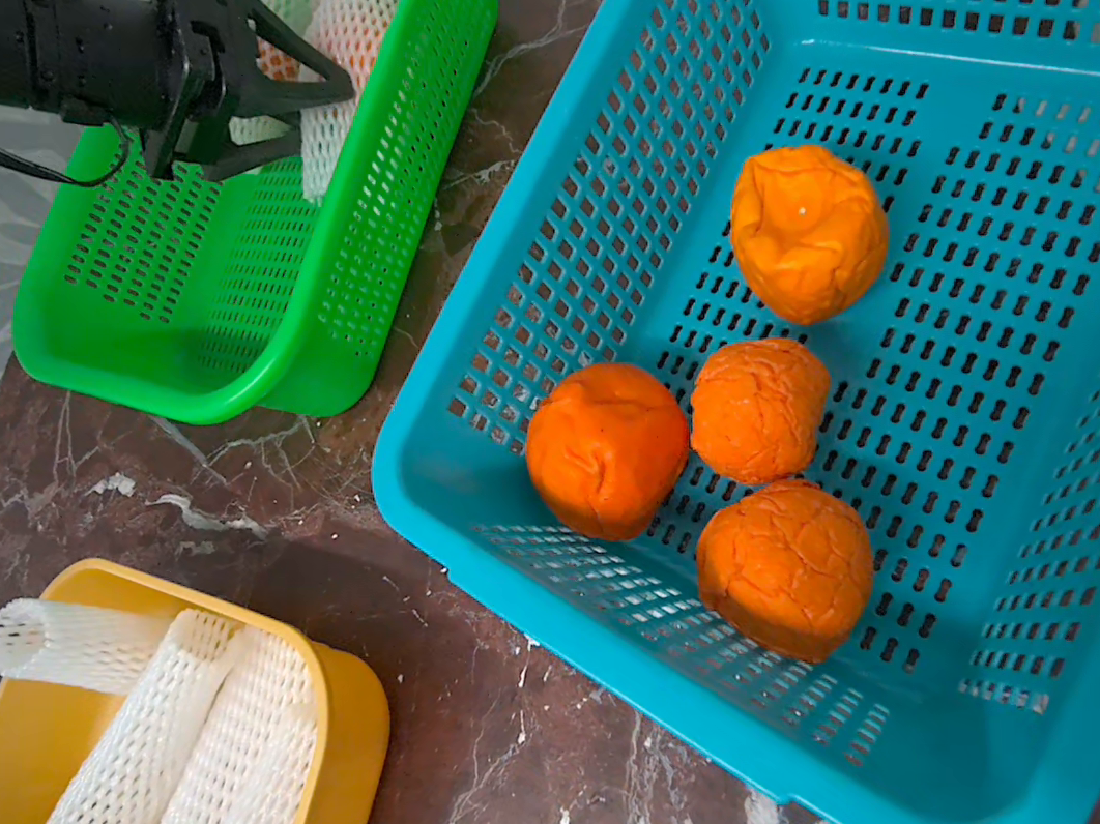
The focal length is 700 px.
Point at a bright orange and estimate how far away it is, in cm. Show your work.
Location: (808, 224)
Edges: (774, 149), (840, 311)
Apparent span = sqrt((840 - 774)**2 + (311 - 149)**2) = 175 px
Physical span ~ 7.2 cm
Depth = focal length * physical span / apparent span = 700 * 7.2 / 175 = 28.8 cm
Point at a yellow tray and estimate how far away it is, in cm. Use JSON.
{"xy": [41, 732], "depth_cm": 42.0}
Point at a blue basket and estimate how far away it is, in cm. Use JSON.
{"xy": [1098, 55], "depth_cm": 31.0}
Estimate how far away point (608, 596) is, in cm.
26.6
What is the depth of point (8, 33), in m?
0.311
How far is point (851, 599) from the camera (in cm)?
26.0
